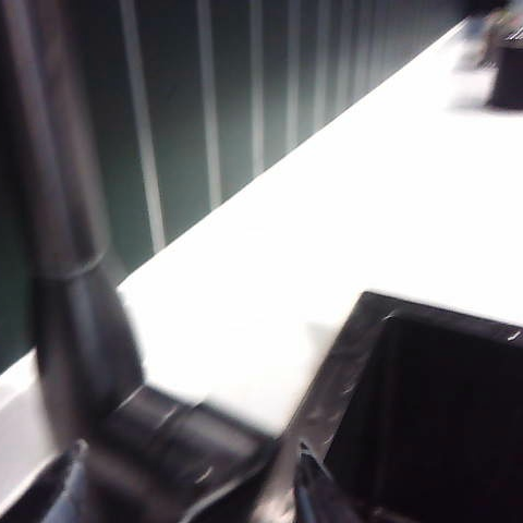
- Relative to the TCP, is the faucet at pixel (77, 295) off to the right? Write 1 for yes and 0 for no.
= 0
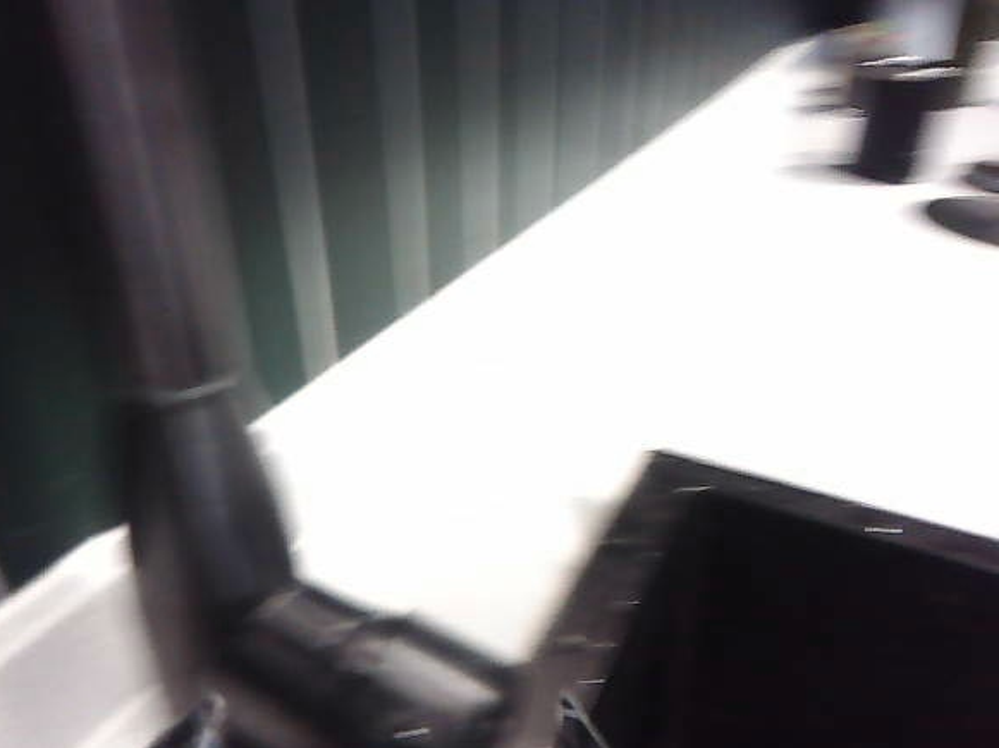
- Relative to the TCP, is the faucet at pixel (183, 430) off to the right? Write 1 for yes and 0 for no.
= 0
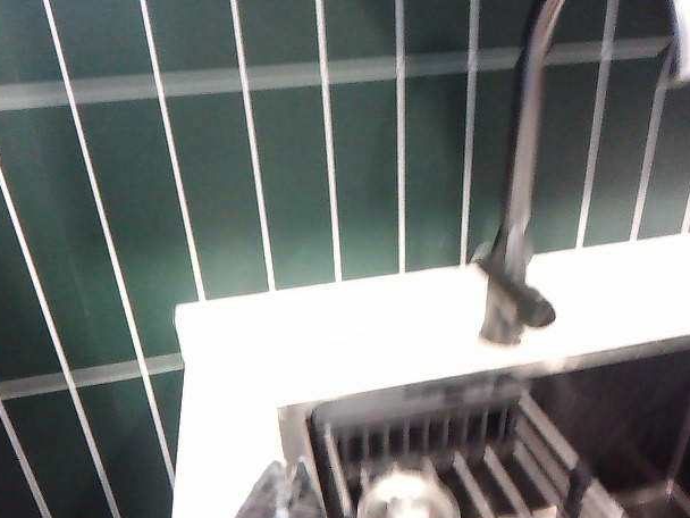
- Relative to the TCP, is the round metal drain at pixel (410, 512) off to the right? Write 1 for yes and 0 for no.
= 1
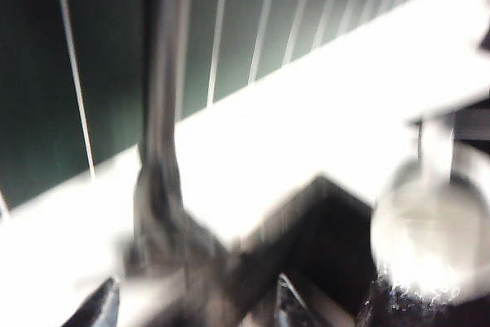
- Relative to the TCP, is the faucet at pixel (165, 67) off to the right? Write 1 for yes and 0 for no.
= 0
